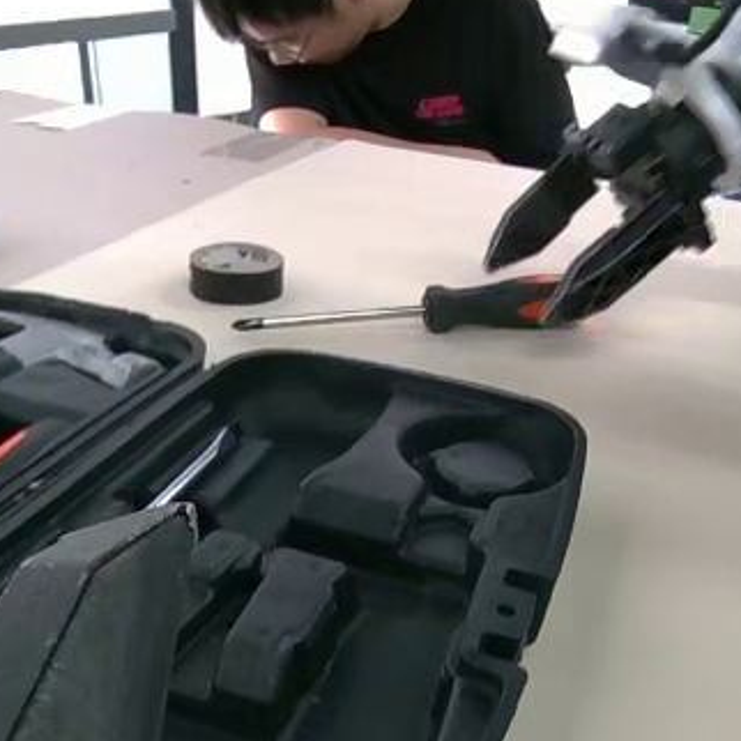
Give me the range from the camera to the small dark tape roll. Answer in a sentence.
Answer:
The small dark tape roll has a depth from the camera of 18 inches.
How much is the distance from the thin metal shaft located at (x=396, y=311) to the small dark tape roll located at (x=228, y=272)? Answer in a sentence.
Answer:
The straight-line distance between the thin metal shaft located at (x=396, y=311) and the small dark tape roll located at (x=228, y=272) is 3 inches.
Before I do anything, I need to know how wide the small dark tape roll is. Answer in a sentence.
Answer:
The small dark tape roll is roughly 2 inches across.
